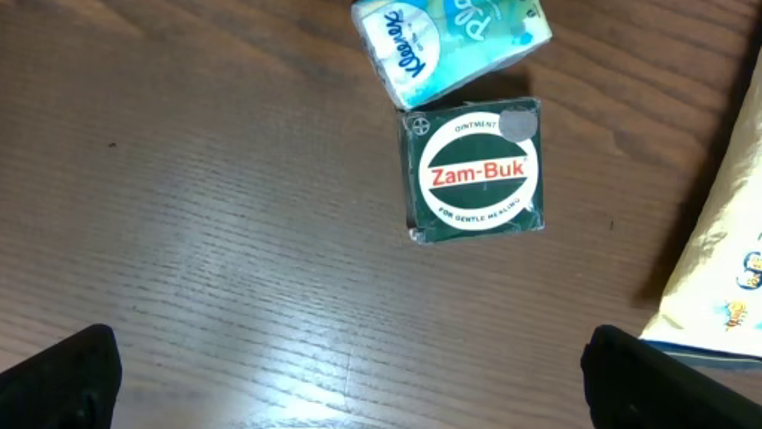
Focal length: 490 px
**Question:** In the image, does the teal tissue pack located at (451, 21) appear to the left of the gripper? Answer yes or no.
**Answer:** No

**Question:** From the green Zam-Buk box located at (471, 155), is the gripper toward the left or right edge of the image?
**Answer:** left

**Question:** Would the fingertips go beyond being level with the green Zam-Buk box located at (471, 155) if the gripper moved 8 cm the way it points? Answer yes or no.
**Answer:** No

